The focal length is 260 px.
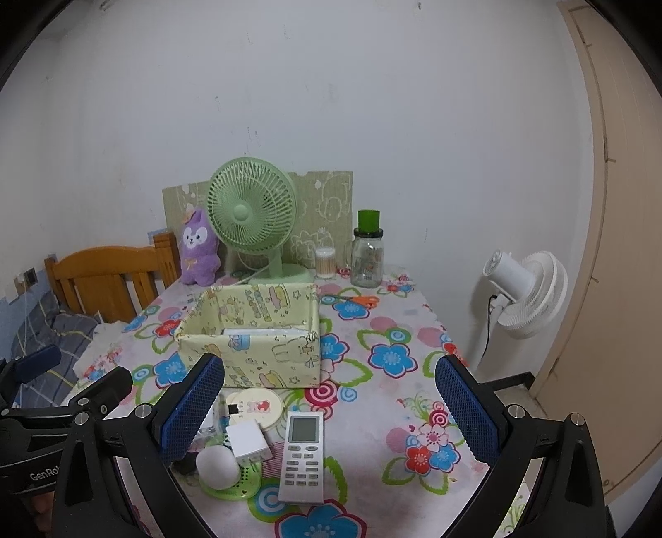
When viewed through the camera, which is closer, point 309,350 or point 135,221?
point 309,350

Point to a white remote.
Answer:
(302, 455)

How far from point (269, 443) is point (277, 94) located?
2.531 ft

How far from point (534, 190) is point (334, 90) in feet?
2.470

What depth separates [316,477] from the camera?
0.658 ft

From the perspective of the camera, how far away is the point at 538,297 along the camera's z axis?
1.735 ft

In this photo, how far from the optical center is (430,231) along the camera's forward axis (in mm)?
720

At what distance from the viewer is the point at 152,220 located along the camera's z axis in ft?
2.252

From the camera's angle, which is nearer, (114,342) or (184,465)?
(184,465)

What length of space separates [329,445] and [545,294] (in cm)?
65.4

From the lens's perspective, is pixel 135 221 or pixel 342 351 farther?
pixel 135 221

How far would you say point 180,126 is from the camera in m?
0.566

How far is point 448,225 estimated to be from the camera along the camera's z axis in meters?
0.712

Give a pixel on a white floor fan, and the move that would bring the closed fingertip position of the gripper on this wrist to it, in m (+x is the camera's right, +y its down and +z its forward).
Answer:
(526, 290), offset (0.574, -0.018, 0.453)

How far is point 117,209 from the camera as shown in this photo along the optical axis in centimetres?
65.5

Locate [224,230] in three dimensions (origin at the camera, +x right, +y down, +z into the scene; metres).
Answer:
(-0.226, -0.116, 0.511)

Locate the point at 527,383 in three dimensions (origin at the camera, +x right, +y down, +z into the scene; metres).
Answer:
(1.128, 0.568, 1.039)

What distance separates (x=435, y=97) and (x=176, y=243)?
3.002ft

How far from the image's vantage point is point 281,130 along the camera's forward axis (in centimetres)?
59.7
